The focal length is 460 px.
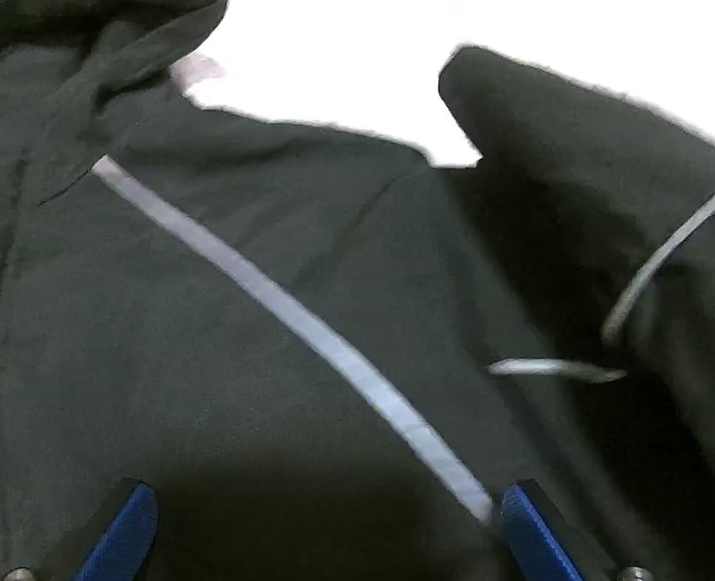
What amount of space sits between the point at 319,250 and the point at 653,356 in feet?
0.385

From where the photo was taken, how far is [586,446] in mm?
133

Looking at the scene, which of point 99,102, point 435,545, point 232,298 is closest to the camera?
point 435,545

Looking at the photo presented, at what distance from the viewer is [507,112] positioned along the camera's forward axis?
153 mm

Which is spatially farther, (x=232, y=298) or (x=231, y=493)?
(x=232, y=298)

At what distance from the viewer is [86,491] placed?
0.112 m

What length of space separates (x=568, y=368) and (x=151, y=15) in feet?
1.038

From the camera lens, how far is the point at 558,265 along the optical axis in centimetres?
15.3

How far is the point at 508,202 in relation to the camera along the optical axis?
172 millimetres

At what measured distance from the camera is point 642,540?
4.52 inches

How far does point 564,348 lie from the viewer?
0.489ft

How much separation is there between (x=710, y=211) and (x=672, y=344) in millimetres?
41

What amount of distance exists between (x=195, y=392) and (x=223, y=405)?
0.010 meters

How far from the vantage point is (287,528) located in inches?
4.56

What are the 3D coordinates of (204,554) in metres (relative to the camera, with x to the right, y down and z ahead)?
(-0.044, 0.076, 0.111)

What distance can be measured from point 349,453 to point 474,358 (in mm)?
53

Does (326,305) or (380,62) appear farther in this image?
(380,62)

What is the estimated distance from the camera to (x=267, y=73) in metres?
0.296

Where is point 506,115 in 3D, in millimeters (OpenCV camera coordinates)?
(55, -66, 154)

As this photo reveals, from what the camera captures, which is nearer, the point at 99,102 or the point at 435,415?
the point at 435,415

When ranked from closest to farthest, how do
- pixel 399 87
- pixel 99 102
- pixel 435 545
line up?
pixel 435 545, pixel 99 102, pixel 399 87

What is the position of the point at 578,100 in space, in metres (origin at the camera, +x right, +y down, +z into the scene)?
(0.079, -0.070, 0.140)

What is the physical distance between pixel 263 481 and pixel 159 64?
229 millimetres
